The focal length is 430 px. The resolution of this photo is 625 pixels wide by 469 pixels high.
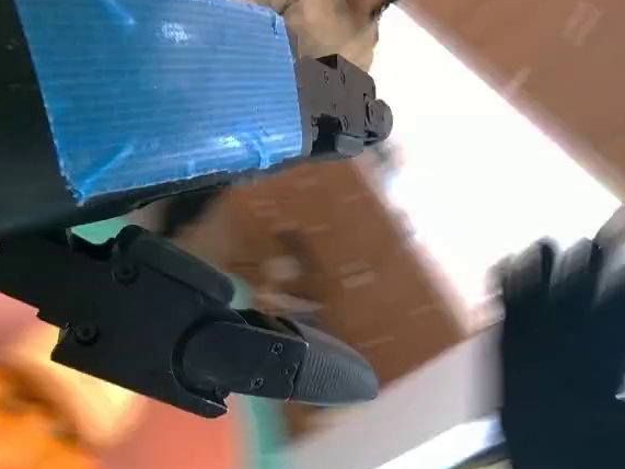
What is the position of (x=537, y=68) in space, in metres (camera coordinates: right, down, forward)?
(0.924, -0.680, 1.761)

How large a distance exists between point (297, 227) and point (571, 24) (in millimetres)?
1413

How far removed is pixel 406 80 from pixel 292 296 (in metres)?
1.150

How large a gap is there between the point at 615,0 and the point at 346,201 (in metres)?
1.302

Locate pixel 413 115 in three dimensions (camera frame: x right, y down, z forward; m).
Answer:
(0.464, -0.547, 1.988)

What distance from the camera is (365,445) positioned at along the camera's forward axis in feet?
3.415

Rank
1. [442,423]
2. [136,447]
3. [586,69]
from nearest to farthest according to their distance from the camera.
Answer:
1. [136,447]
2. [442,423]
3. [586,69]

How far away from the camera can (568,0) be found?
1711 mm

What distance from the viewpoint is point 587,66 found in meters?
1.687

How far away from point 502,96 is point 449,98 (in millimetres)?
229

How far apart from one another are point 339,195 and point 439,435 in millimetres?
1250

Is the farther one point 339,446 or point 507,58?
point 507,58

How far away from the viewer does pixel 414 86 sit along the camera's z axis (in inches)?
79.11

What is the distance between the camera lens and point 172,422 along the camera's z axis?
28.9cm

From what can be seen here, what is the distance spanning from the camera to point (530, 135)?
5.868 feet

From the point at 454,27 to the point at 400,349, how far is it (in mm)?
1443

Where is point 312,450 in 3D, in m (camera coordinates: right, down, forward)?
(0.000, 0.555, 1.089)

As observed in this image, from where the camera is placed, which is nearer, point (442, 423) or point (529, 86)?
point (442, 423)

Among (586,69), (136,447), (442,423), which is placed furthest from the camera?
(586,69)

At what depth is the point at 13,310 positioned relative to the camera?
0.239m

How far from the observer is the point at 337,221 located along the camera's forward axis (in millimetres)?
2022

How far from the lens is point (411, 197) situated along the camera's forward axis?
1935 millimetres
